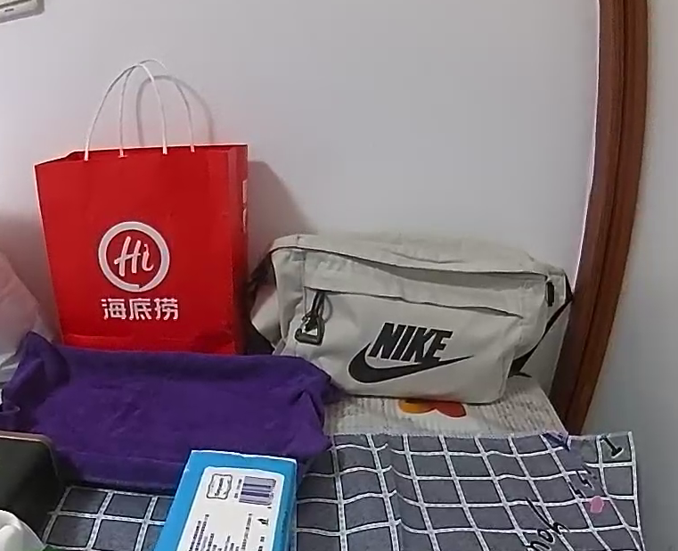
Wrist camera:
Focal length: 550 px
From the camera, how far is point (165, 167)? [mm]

~570 mm

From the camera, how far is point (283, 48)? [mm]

~658 mm

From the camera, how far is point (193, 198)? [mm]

~582 mm

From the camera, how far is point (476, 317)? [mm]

~628 mm

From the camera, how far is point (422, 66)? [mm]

~678 mm

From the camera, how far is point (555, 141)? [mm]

~717 mm

